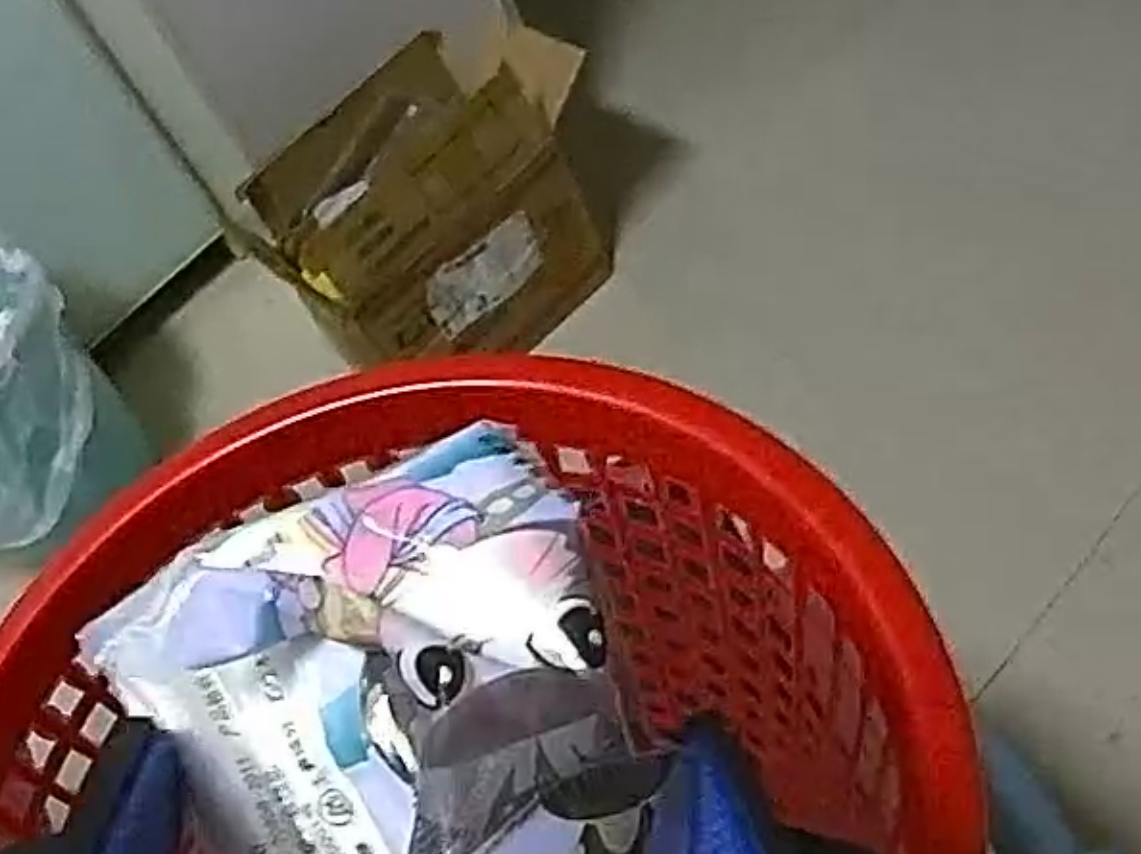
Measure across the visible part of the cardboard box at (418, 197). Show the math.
Physical size ≈ 30.3 cm
Opposite edges: (258, 219), (574, 177)
Size in the image = sqrt((574 - 258)^2 + (219 - 177)^2) = 319 px
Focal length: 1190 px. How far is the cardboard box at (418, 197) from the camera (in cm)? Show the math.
Distance from the camera = focal length * physical size / size in the image = 1190 * 30.3 / 319 = 113.0 cm
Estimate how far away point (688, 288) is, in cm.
114.0
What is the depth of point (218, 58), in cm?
101.0
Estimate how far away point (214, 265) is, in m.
1.452
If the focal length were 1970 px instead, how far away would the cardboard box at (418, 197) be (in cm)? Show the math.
Distance from the camera = focal length * physical size / size in the image = 1970 * 30.3 / 319 = 187.1 cm
